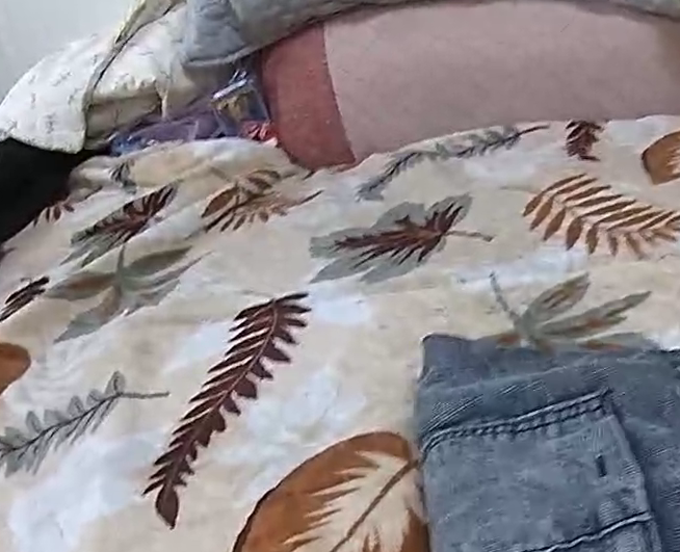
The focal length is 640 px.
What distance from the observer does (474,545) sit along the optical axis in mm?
230

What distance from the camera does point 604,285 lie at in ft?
1.429

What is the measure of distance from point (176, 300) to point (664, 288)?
0.389m

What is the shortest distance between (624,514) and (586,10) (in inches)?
25.91

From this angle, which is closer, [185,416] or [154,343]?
[185,416]

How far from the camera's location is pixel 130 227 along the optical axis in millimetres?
702

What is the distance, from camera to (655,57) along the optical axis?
673mm

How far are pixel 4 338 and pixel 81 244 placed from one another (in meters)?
0.212

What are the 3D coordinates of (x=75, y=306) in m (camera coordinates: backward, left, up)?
(-0.572, 0.250, -0.019)

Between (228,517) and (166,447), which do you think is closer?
(228,517)

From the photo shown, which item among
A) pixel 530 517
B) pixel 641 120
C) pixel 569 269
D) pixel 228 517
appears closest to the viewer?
pixel 530 517

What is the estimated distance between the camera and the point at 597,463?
237 millimetres

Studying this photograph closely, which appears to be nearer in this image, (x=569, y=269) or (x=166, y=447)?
(x=166, y=447)

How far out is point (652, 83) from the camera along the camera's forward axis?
68.5cm

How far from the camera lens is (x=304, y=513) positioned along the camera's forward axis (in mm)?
312

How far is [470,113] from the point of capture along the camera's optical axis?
0.749 metres

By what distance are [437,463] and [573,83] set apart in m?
0.585

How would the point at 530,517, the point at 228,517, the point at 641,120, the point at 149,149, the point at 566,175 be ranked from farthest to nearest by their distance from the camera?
the point at 149,149, the point at 641,120, the point at 566,175, the point at 228,517, the point at 530,517

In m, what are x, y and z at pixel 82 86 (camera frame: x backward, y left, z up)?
(-0.782, 0.334, 0.269)

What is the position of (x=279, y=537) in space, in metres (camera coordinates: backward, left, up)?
(-0.298, 0.031, -0.130)

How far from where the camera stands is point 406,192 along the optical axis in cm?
63.6

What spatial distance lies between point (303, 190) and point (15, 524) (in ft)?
1.556

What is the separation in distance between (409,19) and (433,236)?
34.2 cm
